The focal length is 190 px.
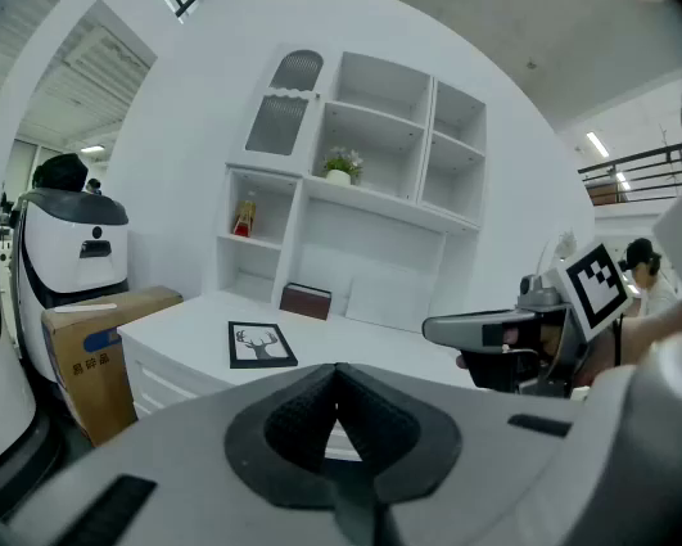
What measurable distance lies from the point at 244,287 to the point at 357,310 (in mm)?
547

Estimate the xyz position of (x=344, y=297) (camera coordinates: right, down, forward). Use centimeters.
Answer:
(1.9, 11.6, 91.4)

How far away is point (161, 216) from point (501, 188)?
1.763 meters

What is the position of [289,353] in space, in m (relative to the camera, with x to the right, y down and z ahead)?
(-0.127, 0.204, 0.457)

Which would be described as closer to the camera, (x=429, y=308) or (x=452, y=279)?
(x=452, y=279)

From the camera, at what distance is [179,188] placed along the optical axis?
0.804 metres

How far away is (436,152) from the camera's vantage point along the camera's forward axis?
2.356 ft

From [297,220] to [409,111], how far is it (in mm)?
838

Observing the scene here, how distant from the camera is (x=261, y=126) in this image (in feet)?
1.852

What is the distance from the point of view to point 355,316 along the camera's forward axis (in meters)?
0.881

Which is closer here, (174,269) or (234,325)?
(234,325)

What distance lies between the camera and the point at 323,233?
2.884ft

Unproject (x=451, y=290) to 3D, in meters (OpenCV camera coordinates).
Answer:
(0.478, 0.080, 0.782)

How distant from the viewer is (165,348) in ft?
1.017

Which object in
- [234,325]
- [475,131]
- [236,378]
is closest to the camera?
[236,378]

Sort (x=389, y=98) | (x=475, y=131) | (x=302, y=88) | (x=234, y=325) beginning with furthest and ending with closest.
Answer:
(x=389, y=98) → (x=475, y=131) → (x=302, y=88) → (x=234, y=325)

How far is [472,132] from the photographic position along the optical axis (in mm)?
701

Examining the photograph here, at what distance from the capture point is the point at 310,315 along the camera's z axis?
769 millimetres

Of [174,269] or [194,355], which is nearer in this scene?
[194,355]

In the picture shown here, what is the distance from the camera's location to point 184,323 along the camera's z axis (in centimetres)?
42.9

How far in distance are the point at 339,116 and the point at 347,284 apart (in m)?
0.732

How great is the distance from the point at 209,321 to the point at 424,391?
0.594m

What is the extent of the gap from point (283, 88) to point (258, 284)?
851 millimetres
